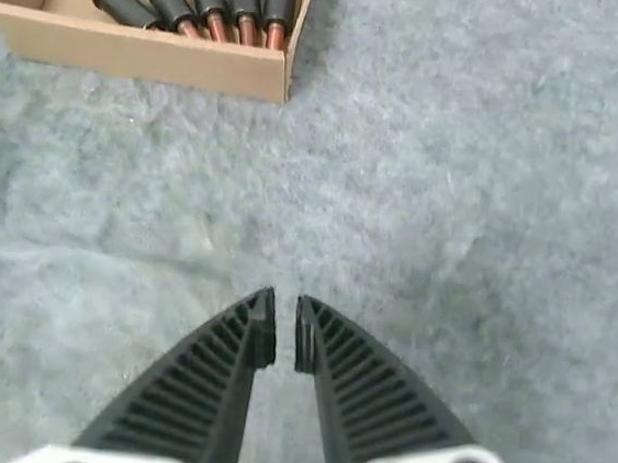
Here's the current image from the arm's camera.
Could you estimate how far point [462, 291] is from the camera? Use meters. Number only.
0.249
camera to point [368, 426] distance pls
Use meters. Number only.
0.087
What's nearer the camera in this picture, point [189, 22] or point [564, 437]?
point [564, 437]
